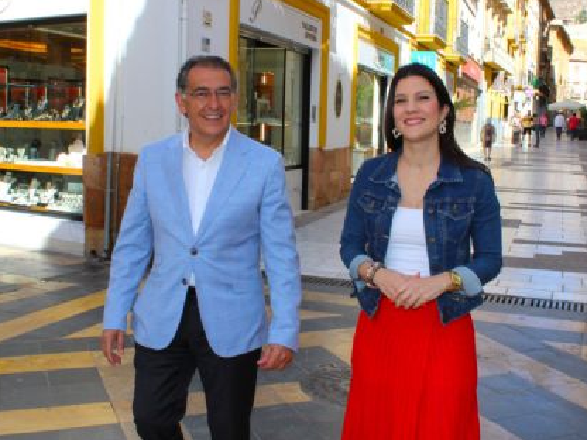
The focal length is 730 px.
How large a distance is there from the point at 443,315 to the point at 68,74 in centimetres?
750

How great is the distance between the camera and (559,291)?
23.1 ft

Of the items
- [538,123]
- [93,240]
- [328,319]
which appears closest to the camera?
[328,319]

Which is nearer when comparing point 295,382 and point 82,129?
point 295,382

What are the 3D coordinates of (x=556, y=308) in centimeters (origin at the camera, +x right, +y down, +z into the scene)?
(234, 78, 643)

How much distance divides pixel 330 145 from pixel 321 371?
8.63m

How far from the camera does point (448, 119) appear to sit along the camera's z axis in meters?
2.51

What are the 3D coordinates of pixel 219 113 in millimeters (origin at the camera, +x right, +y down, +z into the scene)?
(-249, -358, 2442)

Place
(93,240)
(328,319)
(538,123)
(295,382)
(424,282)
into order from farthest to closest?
(538,123) > (93,240) > (328,319) > (295,382) > (424,282)

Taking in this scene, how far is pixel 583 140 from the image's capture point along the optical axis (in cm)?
5307

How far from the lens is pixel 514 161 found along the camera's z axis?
26.0 m

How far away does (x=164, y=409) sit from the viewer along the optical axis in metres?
2.44

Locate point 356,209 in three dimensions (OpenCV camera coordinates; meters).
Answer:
(0.22, -0.04, 2.53)

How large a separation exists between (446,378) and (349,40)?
11688 millimetres

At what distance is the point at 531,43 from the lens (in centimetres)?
5942

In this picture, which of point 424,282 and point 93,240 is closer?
point 424,282

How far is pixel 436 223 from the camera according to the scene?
236 cm

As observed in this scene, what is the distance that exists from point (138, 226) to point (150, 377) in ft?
1.71

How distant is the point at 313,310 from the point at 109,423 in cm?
266

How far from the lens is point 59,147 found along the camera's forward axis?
9064 millimetres

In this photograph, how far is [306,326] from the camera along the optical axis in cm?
563

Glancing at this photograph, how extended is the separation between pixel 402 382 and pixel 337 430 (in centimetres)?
150

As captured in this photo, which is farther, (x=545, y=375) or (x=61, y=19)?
(x=61, y=19)
